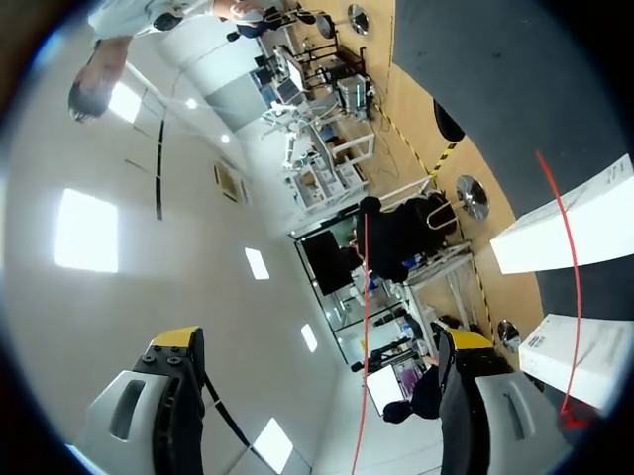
A string stretched from the spot at (292, 73) to the spot at (267, 82) would measure 361 cm.
The distance of the spot at (296, 294) from the spot at (304, 85) is about 444 cm.
Between the spot at (234, 375) and the spot at (267, 82), the one closer to the camera is the spot at (234, 375).
The spot at (322, 332) has a depth from the camera of 557 cm.
The scene depth at the spot at (296, 294) is 503 cm.
When the spot at (304, 85) and the spot at (310, 377) are compared by distance to the camera, the closer is the spot at (304, 85).
The Euclidean distance from the spot at (310, 377) to the spot at (234, 375) measures 216 cm.
The image puts the spot at (292, 73) at a depth of 163 cm.
